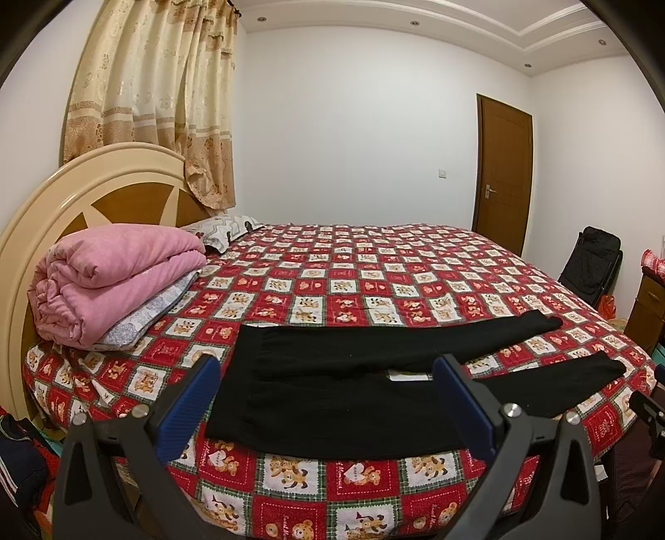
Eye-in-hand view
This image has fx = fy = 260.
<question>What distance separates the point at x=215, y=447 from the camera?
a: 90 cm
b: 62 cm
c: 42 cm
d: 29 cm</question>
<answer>d</answer>
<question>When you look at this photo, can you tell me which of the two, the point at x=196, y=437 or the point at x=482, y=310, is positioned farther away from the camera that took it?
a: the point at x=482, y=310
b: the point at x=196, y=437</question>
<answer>a</answer>
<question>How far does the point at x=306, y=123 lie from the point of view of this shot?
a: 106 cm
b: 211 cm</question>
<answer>b</answer>
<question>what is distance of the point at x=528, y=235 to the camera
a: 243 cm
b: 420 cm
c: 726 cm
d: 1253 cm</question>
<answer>a</answer>
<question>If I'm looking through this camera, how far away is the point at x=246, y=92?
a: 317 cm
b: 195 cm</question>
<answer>b</answer>
